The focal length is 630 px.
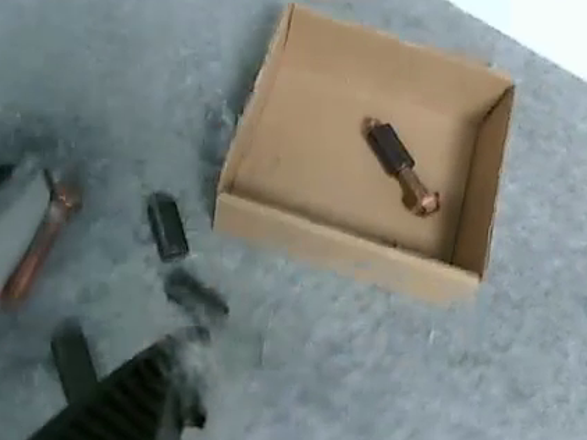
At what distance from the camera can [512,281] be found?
0.400m

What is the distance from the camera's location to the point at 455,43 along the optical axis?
1.558 feet

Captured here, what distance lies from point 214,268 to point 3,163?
0.471 ft

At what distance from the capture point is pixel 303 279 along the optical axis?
0.376 meters

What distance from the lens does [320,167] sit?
1.344 ft

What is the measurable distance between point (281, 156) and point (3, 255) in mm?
229

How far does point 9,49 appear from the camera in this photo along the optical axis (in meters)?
0.407

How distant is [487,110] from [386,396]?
19.9cm

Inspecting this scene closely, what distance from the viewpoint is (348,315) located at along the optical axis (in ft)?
1.219

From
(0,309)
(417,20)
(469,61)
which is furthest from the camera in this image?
(417,20)

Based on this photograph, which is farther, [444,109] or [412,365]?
[444,109]

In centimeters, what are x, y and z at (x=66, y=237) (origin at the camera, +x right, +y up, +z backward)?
(-13.3, -1.0, -36.1)

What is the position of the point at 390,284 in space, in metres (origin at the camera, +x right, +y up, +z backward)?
(0.057, -0.038, -0.376)

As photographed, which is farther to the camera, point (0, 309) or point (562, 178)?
point (562, 178)

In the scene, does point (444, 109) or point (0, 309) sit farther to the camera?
point (444, 109)

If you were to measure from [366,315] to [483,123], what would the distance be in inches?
6.18

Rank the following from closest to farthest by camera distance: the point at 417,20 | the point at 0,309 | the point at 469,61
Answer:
the point at 0,309 < the point at 469,61 < the point at 417,20

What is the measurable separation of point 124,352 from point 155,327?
0.021 m

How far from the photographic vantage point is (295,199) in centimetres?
39.7

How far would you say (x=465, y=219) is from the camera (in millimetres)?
397

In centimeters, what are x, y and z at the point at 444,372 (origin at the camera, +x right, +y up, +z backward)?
(8.7, -8.8, -36.7)

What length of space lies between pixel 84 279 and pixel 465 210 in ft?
0.775

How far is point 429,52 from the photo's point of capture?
15.90 inches
